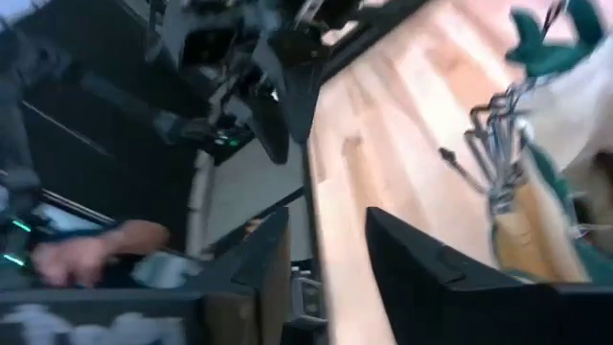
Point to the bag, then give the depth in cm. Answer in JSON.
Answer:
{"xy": [567, 117], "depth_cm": 18.2}

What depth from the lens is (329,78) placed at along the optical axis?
24.87 inches

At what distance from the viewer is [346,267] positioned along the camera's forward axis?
0.38 m

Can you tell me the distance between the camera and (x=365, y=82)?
53.9 centimetres

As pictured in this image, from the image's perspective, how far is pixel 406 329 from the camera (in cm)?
7.6

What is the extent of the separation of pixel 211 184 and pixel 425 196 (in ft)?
9.26

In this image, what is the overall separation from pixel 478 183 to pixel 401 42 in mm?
311

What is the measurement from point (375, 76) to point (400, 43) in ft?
0.23

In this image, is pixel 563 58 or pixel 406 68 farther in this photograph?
pixel 406 68

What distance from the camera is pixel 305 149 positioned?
0.57 m

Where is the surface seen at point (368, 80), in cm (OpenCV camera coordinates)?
(10.8, -15.4, 53.7)

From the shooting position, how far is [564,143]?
18.9 centimetres

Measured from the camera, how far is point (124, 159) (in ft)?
8.79

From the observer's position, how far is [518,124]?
0.560 feet

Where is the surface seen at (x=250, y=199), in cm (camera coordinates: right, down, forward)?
(-40.5, 21.4, 229.6)

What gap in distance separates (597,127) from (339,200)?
0.962ft

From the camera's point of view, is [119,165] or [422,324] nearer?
[422,324]

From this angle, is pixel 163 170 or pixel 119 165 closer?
pixel 119 165
